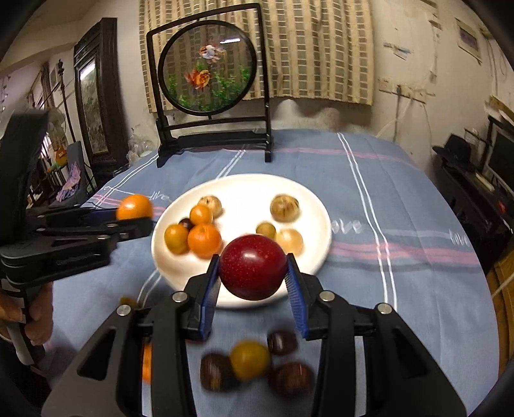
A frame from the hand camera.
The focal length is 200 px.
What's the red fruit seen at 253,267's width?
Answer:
4 centimetres
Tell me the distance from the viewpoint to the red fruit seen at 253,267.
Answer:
10 centimetres
